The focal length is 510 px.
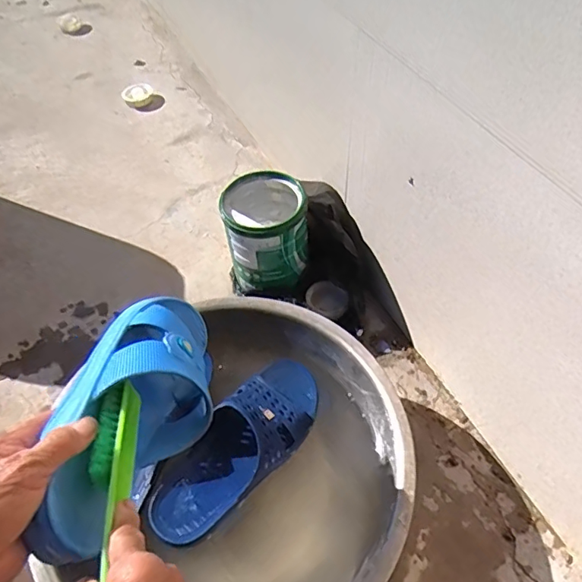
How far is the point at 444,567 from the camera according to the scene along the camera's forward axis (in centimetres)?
60.3

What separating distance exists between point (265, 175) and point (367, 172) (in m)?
0.157

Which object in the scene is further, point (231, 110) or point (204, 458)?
point (231, 110)

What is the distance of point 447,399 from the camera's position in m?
0.726

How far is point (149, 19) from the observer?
1.594 m

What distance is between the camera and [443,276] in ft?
2.074

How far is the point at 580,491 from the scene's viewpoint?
54.9cm

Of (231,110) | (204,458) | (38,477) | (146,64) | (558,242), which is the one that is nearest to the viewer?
(38,477)

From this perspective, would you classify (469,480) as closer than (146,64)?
Yes

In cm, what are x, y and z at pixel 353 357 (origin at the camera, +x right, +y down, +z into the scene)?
(7.7, 8.1, 63.0)

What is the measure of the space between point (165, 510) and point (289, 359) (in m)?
0.237

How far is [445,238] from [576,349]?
190mm

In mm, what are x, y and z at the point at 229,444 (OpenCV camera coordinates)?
(-74, 186, 621)

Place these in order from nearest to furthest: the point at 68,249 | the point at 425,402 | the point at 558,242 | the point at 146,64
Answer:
the point at 558,242 → the point at 425,402 → the point at 68,249 → the point at 146,64

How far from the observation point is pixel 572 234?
43.4 centimetres

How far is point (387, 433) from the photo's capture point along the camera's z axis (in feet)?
1.907

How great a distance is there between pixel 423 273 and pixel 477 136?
8.37 inches

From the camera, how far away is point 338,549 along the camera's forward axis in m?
0.593

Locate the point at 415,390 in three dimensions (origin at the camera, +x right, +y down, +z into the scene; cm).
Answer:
(17.9, 14.3, 73.8)

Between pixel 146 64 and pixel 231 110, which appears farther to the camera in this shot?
pixel 146 64

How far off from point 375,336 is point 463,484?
24.5 cm

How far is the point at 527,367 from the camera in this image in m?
0.554

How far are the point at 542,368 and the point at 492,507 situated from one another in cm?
21.9
